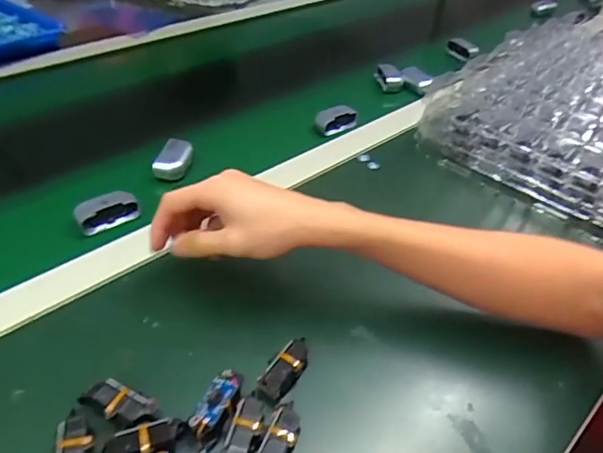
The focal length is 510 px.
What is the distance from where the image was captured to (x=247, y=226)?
381 millimetres

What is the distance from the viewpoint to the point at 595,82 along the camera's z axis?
0.706 meters

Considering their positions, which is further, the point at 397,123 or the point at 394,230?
the point at 397,123

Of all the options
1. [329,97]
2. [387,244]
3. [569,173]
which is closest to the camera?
[387,244]

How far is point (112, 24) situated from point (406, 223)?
0.870 m

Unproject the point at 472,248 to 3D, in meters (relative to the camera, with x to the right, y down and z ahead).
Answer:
(0.135, 0.017, 0.398)

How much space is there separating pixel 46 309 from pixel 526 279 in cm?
38.3

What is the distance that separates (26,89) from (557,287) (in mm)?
739

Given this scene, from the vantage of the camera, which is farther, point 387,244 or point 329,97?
point 329,97

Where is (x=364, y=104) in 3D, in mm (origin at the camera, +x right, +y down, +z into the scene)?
(97, -186, 770)

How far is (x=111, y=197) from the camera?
49.3 cm

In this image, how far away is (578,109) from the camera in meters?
0.643

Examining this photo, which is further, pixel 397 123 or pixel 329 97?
pixel 329 97

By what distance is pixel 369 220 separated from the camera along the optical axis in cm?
39.7

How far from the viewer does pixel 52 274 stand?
43.7cm

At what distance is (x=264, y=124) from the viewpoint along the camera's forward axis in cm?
74.7

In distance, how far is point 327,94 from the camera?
0.782 m

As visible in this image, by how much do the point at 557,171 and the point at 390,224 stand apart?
273 millimetres

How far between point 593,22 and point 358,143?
0.744 m

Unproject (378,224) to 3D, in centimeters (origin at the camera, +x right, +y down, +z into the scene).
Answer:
(6.0, -0.2, 39.5)

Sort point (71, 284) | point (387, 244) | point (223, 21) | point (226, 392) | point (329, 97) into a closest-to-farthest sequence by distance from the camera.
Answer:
point (226, 392)
point (387, 244)
point (71, 284)
point (329, 97)
point (223, 21)

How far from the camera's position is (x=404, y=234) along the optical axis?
393mm

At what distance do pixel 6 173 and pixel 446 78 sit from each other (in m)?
0.583
